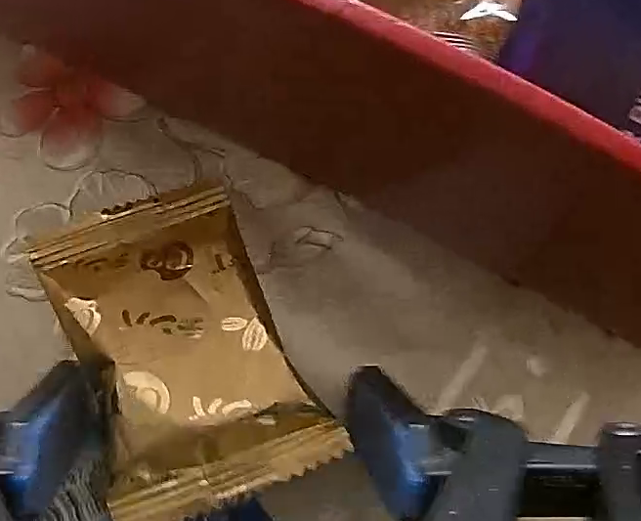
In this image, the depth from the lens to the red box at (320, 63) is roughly 133 millimeters.
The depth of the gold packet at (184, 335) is 135 millimeters.
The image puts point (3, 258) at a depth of 168 millimeters.
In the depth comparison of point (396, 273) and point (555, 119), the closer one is point (555, 119).
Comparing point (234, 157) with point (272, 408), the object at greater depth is point (234, 157).
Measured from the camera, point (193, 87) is 166 millimeters away.
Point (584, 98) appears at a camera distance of 153 millimeters.
